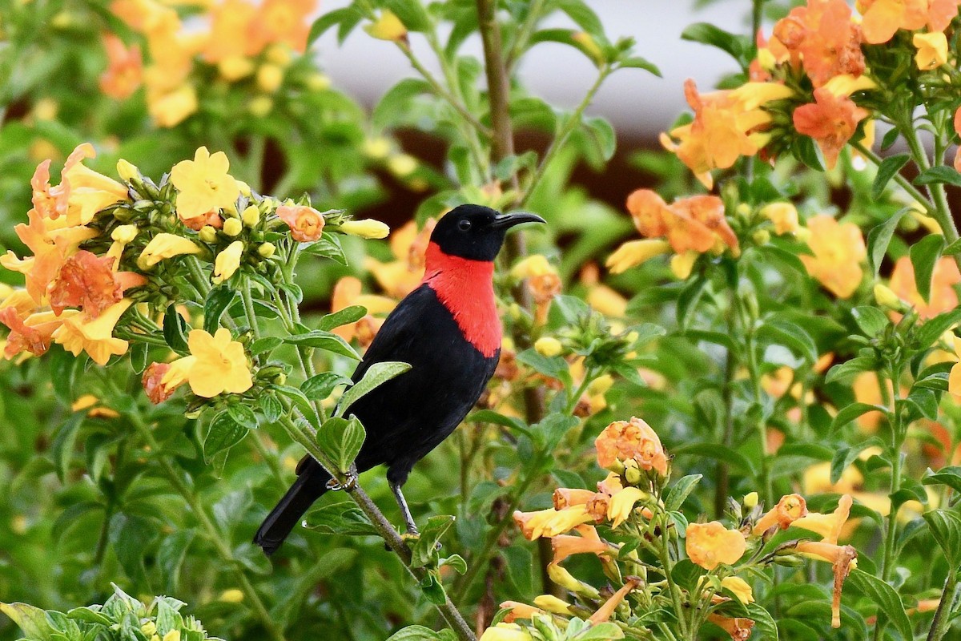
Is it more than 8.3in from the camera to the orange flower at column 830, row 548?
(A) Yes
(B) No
(A) Yes
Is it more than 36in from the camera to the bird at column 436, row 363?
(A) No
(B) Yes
(A) No
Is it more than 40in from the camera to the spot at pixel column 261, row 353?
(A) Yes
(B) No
(B) No
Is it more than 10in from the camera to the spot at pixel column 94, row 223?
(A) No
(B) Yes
(B) Yes
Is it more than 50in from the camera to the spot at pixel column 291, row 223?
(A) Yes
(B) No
(B) No
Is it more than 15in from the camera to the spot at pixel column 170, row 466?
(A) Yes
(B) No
(A) Yes
